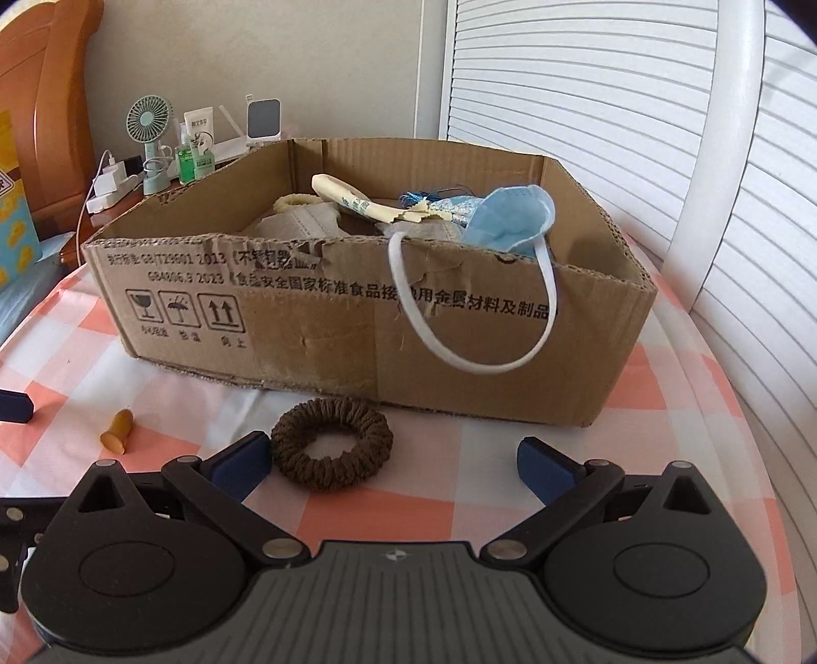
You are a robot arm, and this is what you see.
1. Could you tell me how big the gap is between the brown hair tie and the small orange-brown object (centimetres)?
7.6 cm.
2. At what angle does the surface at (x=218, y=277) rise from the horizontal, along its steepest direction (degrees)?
87 degrees.
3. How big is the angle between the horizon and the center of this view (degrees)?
41 degrees.
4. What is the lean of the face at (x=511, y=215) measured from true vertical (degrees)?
29 degrees.
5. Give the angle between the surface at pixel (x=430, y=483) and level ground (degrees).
0 degrees.
